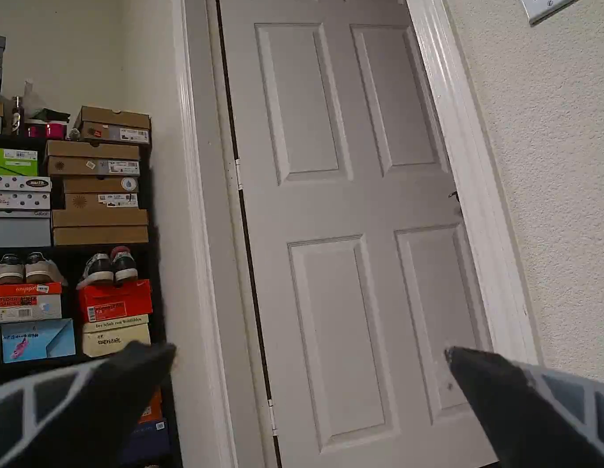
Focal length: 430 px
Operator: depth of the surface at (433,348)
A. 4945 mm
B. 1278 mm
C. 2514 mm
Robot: B
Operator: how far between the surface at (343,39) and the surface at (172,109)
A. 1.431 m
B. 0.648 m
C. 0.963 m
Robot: B
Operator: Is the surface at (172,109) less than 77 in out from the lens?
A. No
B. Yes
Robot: B
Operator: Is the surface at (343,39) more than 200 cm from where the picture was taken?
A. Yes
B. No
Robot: B
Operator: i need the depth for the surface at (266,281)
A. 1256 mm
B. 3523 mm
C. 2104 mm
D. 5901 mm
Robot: A
